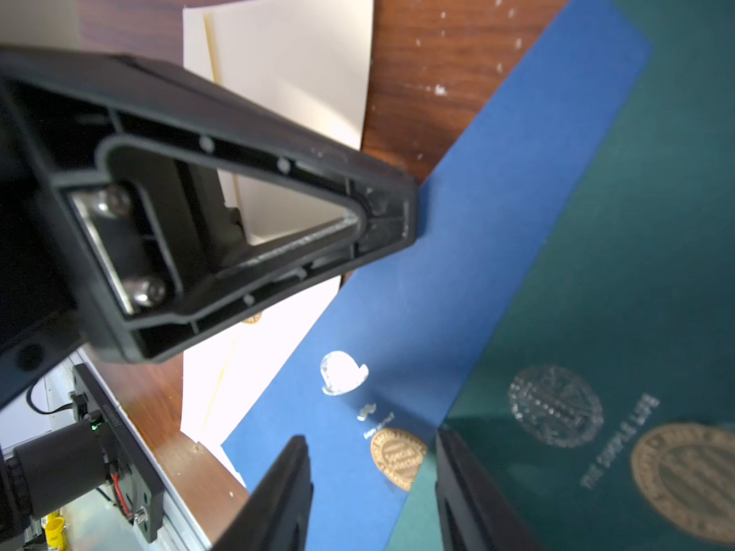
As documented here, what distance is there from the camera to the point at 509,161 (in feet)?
0.288

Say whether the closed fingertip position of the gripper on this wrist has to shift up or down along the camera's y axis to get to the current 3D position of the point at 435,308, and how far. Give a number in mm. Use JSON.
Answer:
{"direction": "up", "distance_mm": 40}

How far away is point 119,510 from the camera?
0.325 metres

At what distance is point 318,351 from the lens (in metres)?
0.131

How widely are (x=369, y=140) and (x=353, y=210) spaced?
0.127 ft

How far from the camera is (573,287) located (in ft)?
0.269

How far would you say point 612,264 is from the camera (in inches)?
3.04

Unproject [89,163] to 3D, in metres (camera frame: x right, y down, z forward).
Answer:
(-0.065, -0.024, 0.070)

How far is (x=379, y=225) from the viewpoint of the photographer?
93 mm

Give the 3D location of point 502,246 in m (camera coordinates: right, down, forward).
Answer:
(0.039, -0.008, 0.090)

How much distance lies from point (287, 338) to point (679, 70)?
14.8 cm

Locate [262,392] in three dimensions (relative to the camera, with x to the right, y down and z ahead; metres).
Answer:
(-0.052, 0.054, 0.151)

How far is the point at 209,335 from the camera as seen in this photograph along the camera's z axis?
0.304ft

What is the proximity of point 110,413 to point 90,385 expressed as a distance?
0.045 m

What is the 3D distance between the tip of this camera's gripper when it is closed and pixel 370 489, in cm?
3.9

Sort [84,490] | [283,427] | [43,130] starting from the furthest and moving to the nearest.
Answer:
[84,490], [283,427], [43,130]

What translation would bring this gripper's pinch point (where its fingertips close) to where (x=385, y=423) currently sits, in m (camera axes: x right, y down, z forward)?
(0.008, 0.001, 0.020)

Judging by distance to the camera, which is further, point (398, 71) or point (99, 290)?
point (398, 71)

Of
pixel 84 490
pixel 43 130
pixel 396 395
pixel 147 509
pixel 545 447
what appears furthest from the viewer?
pixel 84 490

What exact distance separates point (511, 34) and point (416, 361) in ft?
0.315

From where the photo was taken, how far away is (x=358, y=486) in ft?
0.409

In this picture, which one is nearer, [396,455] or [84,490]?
[396,455]

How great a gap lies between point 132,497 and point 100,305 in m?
0.315

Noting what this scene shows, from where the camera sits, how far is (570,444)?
8.5 centimetres

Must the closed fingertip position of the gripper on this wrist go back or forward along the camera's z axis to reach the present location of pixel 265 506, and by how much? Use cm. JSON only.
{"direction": "back", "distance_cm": 2.7}

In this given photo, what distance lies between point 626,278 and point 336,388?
0.331 ft

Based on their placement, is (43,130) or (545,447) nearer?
(43,130)
